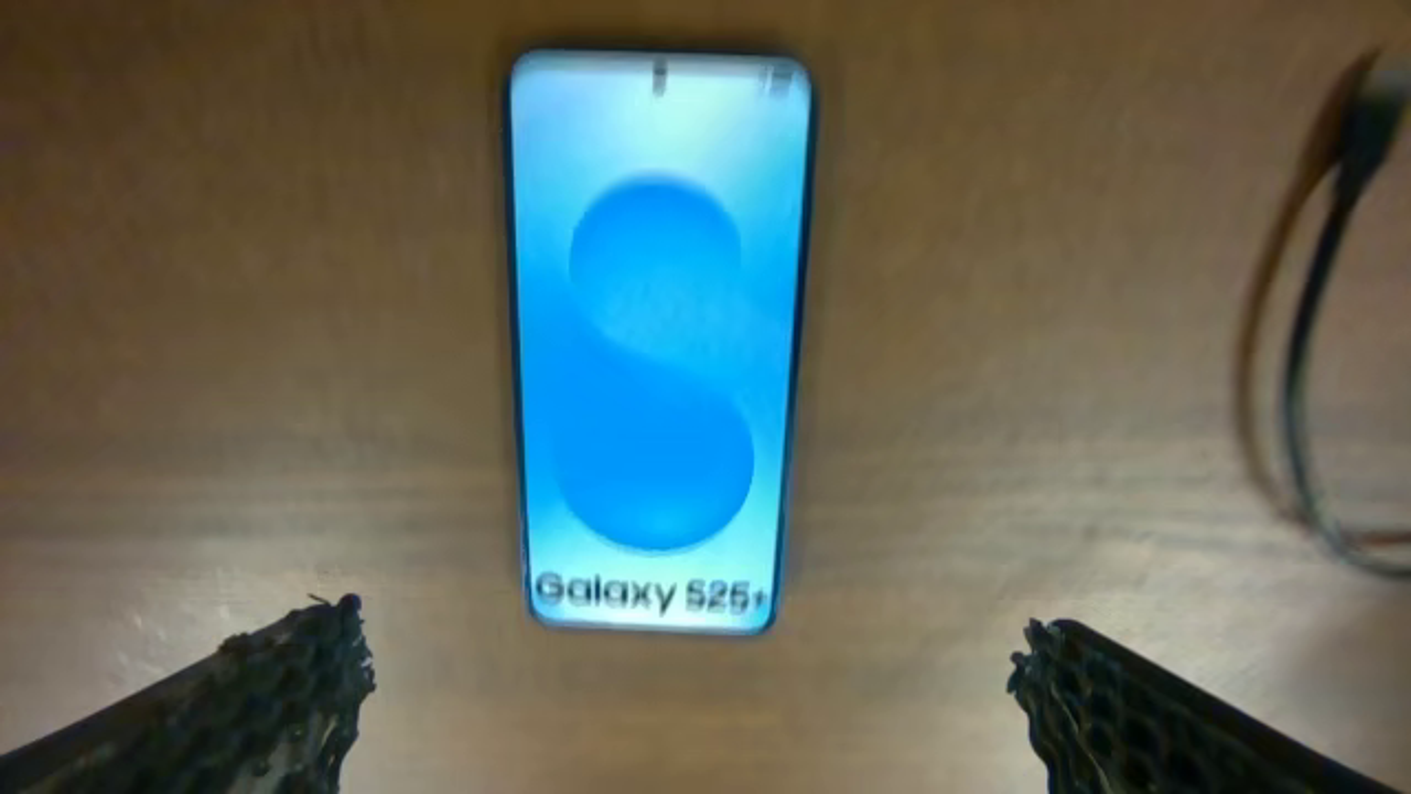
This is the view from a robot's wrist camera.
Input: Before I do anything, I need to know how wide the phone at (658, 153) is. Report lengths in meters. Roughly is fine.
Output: 0.08
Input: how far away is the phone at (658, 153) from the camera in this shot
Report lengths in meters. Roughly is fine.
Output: 0.17
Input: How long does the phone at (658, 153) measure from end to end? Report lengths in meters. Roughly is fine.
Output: 0.16
